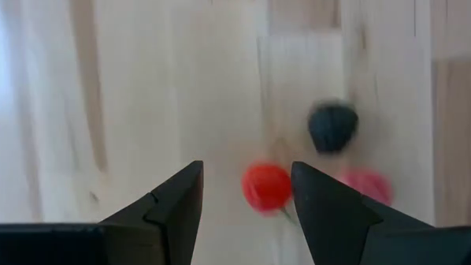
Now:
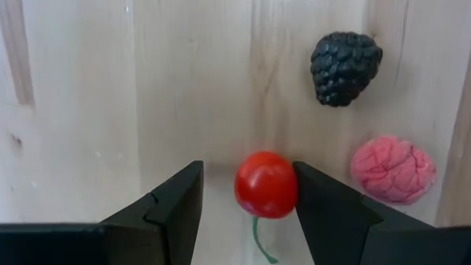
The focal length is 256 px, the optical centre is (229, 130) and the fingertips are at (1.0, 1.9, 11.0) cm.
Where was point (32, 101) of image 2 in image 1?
[106, 166]
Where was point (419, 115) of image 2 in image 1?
[401, 154]
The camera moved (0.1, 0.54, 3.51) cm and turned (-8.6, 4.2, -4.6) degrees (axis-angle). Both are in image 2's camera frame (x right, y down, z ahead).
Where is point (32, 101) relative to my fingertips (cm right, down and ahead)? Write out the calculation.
Match in image 1: (106, 166)
Lens distortion: small
Without the rotation = (106, 166) rotated by (8.6, -4.2, 4.6) degrees = (82, 117)
Disparity in x = 82 - 32 = 50 px
Pixels from centre = 82 - 229 = -147 px
Depth = (focal length * move right - pixels from centre * move ahead) / disparity = (256 * 0.1 - (-147) * 3.51) / 50 = (25.6 - (-515.97)) / 50 = 541.57 / 50 = 10.8 cm
Right of the camera = (x - centre x) * depth / focal length = (32 - 229) * 10.8 / 256 = -8.3 cm
Down from the camera = (y - centre y) * depth / focal length = (101 - 130) * 10.8 / 256 = -1.2 cm
From the fingertips = (right, down, depth) - fingertips = (-8.3, -1.2, 10.8) - (1.0, 1.9, 11.0) = (-9.3, -3.1, -0.2) cm
Between the fingers? no
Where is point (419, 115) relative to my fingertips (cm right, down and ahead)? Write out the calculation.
Match in image 1: (401, 154)
Lens distortion: small
Without the rotation = (401, 154) rotated by (8.6, -4.2, 4.6) degrees = (373, 128)
Disparity in x = 373 - 419 = -46 px
Pixels from centre = 373 - 229 = 144 px
Depth = (focal length * move right - pixels from centre * move ahead) / disparity = (256 * 0.1 - 144 * 3.51) / (-46) = (25.6 - 505.44) / (-46) = -479.84 / (-46) = 10.4 cm
Right of the camera = (x - centre x) * depth / focal length = (419 - 229) * 10.4 / 256 = 7.7 cm
Down from the camera = (y - centre y) * depth / focal length = (115 - 130) * 10.4 / 256 = -0.6 cm
From the fingertips = (right, down, depth) - fingertips = (7.7, -0.6, 10.4) - (1.0, 1.9, 11.0) = (6.7, -2.5, -0.6) cm
Between the fingers? no
